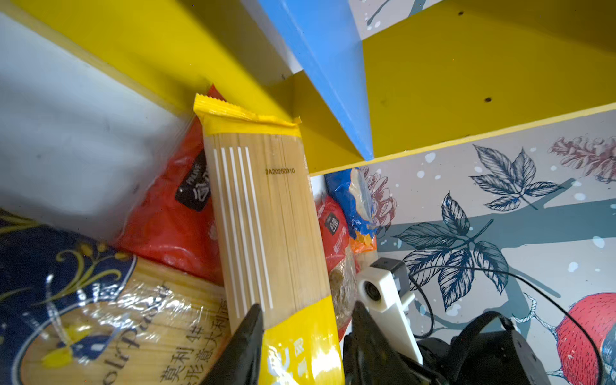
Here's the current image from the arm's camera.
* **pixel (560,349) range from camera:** 51.7 cm.
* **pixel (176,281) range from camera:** 14.8 cm.
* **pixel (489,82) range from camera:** 24.0 cm.
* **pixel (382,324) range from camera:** 22.1 cm.
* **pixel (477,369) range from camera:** 20.8 cm.
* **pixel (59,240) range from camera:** 10.4 cm.
